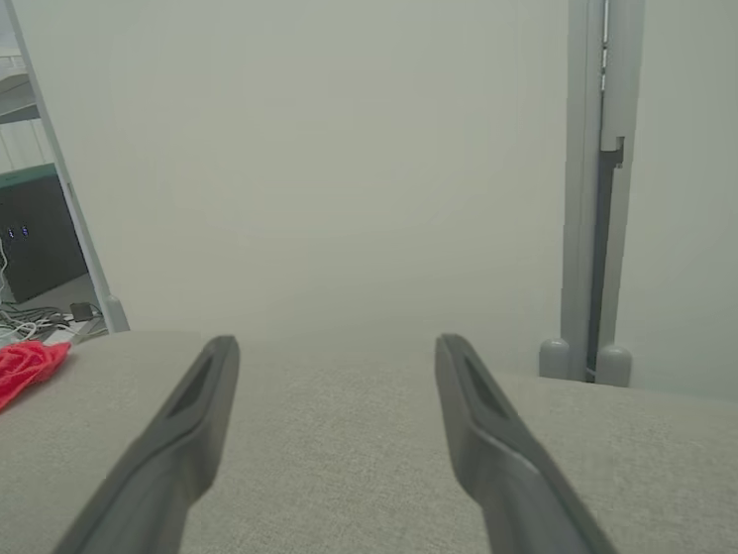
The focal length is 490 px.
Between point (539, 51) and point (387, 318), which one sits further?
point (387, 318)

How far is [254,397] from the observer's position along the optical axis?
0.39m

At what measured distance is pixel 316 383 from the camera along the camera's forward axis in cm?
41.0

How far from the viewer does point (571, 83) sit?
575 millimetres

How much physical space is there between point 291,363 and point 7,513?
24.7 centimetres

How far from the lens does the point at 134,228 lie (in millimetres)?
963

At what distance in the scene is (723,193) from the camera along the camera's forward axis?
0.54 meters

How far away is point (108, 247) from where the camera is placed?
101.8cm

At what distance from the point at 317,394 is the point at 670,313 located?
0.46m

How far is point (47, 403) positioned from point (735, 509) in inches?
20.16

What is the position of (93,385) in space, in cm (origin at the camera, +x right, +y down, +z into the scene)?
(-26.7, 10.5, 44.6)

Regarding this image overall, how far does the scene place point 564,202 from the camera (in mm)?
619

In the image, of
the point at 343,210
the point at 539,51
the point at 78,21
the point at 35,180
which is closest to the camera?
the point at 539,51

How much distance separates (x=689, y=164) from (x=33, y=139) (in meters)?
2.82

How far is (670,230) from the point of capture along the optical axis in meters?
0.58

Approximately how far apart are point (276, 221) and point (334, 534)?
24.47 inches

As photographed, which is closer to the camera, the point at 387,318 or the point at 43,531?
the point at 43,531

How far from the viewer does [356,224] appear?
74.7 centimetres

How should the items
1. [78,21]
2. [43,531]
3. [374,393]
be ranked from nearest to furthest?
[43,531], [374,393], [78,21]

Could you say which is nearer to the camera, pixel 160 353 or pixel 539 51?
pixel 160 353

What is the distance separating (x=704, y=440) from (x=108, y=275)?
1.09 metres

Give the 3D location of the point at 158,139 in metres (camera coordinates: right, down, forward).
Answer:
(-0.374, -0.245, 0.853)

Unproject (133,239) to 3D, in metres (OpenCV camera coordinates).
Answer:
(-0.488, -0.078, 0.977)
